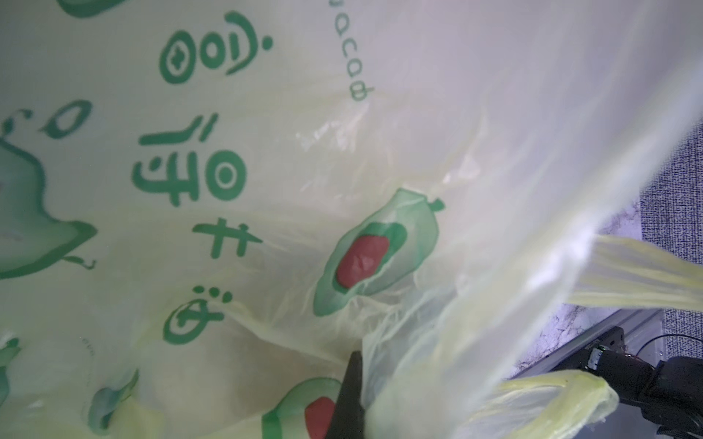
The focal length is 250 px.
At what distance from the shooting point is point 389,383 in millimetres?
123

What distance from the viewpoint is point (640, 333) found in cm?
44.2

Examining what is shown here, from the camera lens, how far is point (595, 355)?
401 millimetres

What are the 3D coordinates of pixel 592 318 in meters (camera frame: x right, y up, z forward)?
(0.402, -0.153, 0.420)

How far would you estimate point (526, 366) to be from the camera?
0.358 metres

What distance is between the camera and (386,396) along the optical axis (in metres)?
0.071

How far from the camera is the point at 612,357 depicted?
38.6 centimetres

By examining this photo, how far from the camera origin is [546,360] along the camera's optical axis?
14.81 inches

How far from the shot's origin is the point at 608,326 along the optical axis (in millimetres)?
425
